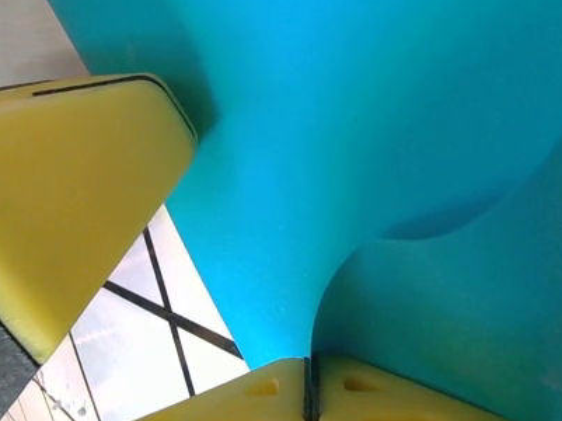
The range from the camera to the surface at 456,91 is 58 millimeters.
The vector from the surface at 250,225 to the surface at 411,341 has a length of 36 millimeters.
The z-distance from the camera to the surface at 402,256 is 73 millimeters.
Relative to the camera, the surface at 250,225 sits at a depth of 98 millimeters.
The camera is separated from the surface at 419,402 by 73 millimeters.
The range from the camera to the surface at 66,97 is 79 millimeters.
